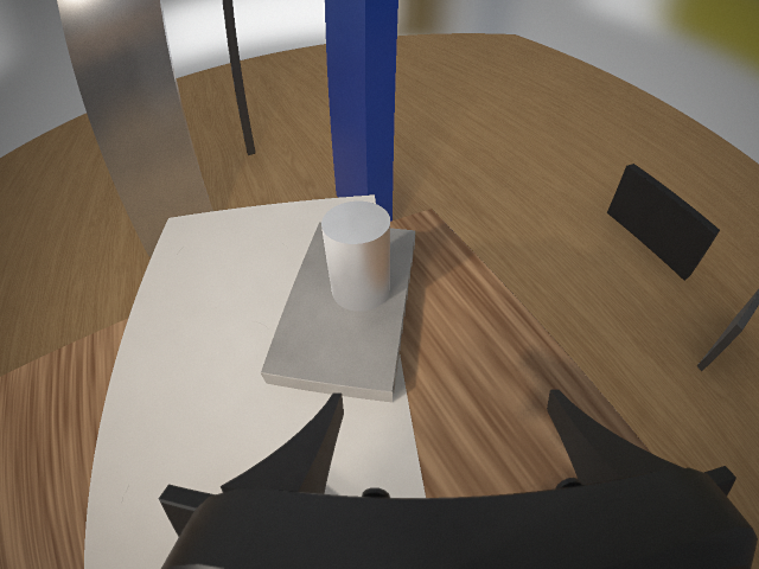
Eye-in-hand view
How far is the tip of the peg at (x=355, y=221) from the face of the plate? approx. 2.2 inches
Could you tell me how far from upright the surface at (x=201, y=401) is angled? approx. 90 deg
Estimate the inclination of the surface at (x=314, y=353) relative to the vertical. approx. 90 deg
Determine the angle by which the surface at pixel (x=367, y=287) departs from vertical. approx. 0 deg
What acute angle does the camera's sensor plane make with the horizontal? approx. 42 deg
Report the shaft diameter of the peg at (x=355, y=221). approx. 1.5 inches
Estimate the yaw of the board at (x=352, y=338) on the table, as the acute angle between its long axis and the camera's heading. approx. 10 deg
